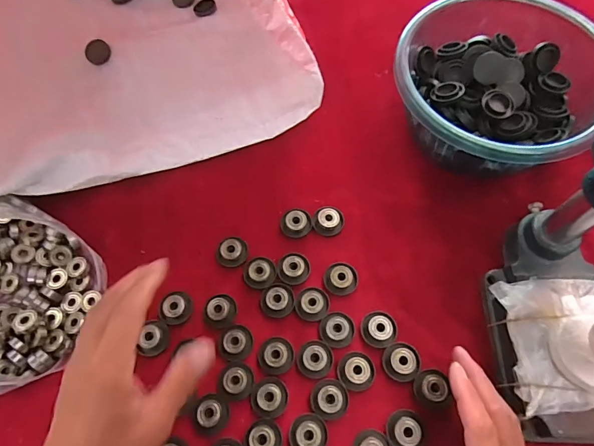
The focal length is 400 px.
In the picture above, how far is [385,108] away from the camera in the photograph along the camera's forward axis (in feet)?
1.554

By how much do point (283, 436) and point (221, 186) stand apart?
266 mm

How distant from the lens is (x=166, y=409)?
274 mm

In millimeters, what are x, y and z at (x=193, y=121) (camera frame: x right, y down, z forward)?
(-125, -122, 477)

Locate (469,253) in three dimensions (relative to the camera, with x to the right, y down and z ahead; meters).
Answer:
(0.173, 0.031, 0.400)

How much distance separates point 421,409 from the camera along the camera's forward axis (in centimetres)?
35.2

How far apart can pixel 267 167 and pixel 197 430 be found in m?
0.277

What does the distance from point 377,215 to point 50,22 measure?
56.4 centimetres

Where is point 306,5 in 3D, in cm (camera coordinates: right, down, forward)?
(1.3, -31.3, 57.2)

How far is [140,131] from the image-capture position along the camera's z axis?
470 mm

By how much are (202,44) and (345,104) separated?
8.58 inches

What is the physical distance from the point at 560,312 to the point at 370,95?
309mm

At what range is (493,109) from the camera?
421 mm

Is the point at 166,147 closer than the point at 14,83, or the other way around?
the point at 166,147

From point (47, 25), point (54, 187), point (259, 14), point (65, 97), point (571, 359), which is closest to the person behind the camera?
point (571, 359)

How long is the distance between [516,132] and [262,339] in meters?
0.337

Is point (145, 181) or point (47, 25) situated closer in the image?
point (145, 181)

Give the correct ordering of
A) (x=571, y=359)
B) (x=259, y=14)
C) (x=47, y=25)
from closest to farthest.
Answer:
1. (x=571, y=359)
2. (x=259, y=14)
3. (x=47, y=25)

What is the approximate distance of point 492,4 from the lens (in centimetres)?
45.1

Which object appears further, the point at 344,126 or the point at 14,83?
the point at 14,83

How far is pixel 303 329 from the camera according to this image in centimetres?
38.1

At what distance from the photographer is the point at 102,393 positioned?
248 millimetres

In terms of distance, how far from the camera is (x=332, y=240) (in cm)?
41.8
